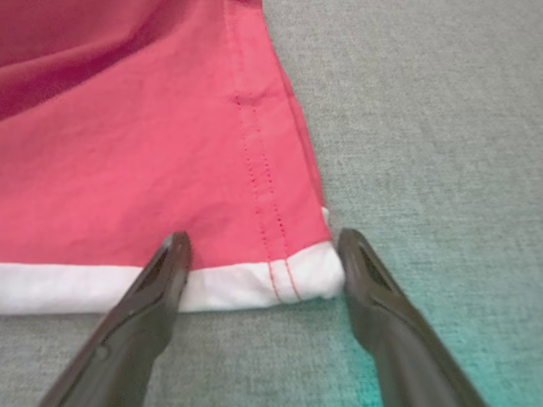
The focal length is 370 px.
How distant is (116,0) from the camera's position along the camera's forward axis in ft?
0.45

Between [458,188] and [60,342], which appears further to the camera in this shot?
[458,188]

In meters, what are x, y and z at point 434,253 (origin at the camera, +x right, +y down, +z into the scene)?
(0.048, 0.015, 0.110)

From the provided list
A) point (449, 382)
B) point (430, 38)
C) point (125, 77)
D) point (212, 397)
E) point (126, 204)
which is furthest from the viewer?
point (430, 38)

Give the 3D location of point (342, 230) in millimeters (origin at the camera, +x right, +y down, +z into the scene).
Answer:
(20, 8, 107)

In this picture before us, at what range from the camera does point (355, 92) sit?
147 millimetres

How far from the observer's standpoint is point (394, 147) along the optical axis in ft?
0.43

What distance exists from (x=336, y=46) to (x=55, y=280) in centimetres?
14.2

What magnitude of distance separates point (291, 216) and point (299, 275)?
0.72 inches

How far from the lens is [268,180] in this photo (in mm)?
116

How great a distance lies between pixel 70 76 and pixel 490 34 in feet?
0.62

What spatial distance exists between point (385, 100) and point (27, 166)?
0.421 ft

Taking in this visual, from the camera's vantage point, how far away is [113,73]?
0.14 metres

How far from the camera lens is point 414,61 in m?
0.16

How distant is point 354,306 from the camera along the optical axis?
0.290ft

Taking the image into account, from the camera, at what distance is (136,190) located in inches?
4.44

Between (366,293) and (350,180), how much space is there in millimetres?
47

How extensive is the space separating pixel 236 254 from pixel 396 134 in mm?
74

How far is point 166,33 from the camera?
0.490 ft

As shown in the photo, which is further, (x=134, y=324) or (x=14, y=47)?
(x=14, y=47)

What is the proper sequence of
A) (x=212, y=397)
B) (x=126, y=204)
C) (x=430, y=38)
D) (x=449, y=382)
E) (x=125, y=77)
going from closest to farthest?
1. (x=449, y=382)
2. (x=212, y=397)
3. (x=126, y=204)
4. (x=125, y=77)
5. (x=430, y=38)

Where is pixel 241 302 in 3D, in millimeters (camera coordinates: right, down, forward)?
(-8, 26, 98)

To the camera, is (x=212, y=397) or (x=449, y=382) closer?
(x=449, y=382)
